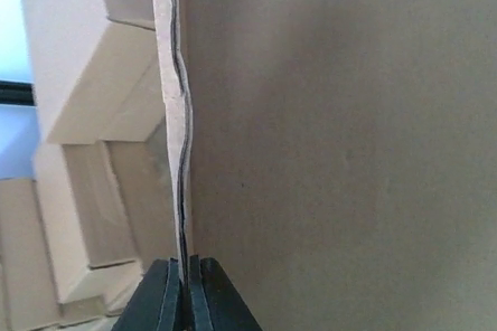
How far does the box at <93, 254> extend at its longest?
16.2 centimetres
